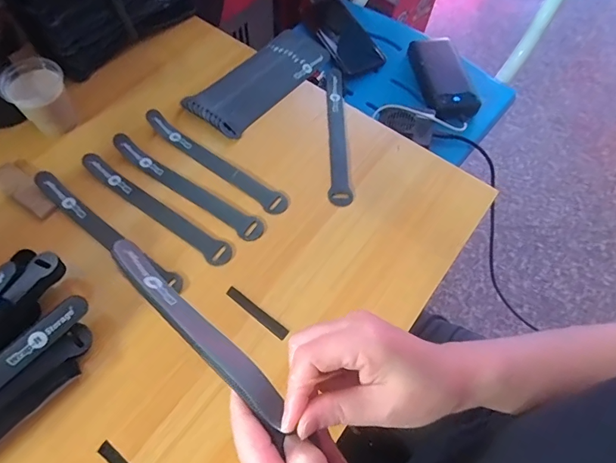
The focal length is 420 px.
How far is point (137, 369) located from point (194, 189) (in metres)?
0.194

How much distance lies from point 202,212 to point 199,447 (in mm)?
224

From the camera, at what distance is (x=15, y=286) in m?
0.354

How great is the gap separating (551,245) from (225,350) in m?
1.112

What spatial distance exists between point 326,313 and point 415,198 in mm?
168

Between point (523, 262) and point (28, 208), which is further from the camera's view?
point (523, 262)

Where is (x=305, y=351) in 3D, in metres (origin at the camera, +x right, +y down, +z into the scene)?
(-0.002, 0.068, 0.236)

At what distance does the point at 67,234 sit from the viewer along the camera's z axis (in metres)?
0.433

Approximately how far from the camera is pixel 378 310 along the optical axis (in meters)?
0.402

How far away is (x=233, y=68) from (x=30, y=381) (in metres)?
0.427

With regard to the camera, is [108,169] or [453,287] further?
[453,287]

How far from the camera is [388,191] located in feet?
1.537

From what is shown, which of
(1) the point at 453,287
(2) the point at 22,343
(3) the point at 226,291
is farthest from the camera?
(1) the point at 453,287

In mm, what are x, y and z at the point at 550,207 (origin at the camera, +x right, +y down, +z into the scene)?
(697, -70, 1210)

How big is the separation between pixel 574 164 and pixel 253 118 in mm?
1262

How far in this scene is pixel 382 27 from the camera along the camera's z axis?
2.598 feet

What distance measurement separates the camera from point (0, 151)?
48.0 cm

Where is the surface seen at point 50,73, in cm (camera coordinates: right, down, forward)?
(-29.6, -18.2, 47.2)

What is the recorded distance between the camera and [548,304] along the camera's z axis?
1.033m

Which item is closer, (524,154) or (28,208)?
(28,208)

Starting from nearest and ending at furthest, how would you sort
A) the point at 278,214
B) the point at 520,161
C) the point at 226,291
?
the point at 226,291 < the point at 278,214 < the point at 520,161

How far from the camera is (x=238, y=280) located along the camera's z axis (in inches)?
16.06

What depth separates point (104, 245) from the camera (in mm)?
426
